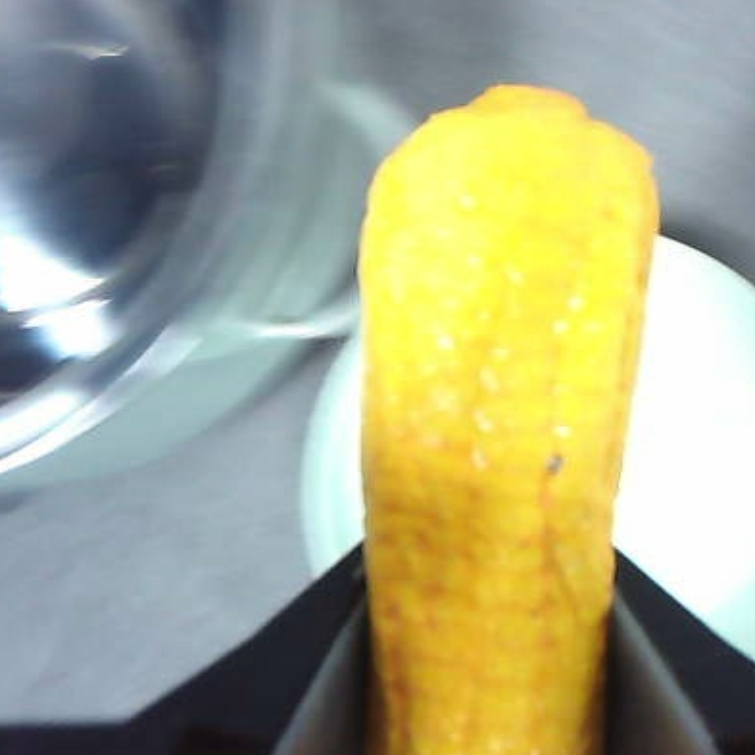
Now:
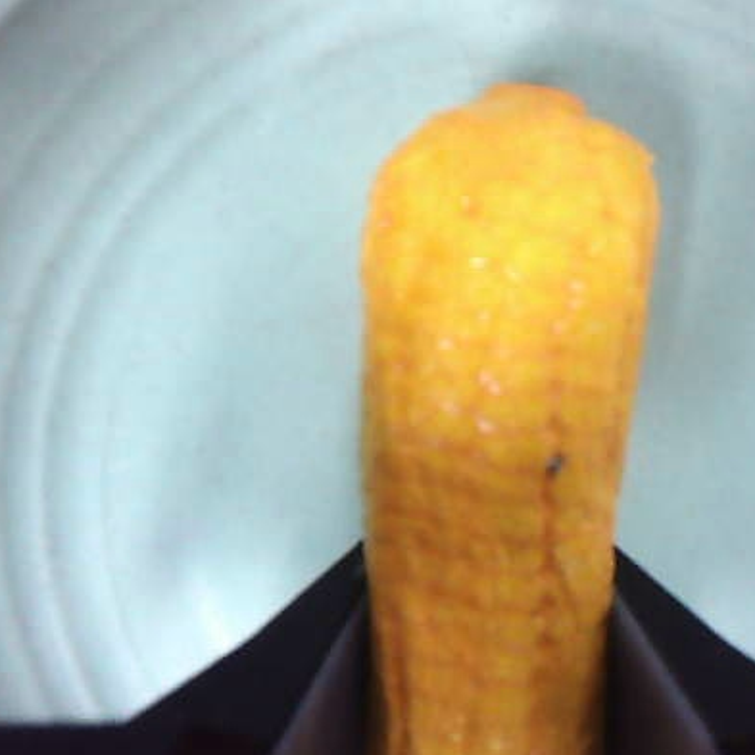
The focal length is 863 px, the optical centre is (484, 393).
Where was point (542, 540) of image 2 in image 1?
moved
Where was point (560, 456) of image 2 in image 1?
moved
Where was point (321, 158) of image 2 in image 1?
hidden
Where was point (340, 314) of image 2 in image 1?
hidden
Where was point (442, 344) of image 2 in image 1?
moved
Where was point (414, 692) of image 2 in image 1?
moved
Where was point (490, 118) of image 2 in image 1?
moved
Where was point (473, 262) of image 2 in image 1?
moved
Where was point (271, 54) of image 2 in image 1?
hidden
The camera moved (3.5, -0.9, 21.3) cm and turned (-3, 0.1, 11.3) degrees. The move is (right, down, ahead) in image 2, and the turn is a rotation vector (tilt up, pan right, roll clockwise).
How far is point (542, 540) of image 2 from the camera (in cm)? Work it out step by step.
In image 1: it moved, so can't triangulate
Estimated depth: about 9.4 cm
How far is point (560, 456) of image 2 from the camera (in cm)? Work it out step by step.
In image 1: it moved, so can't triangulate
Estimated depth: about 9.3 cm
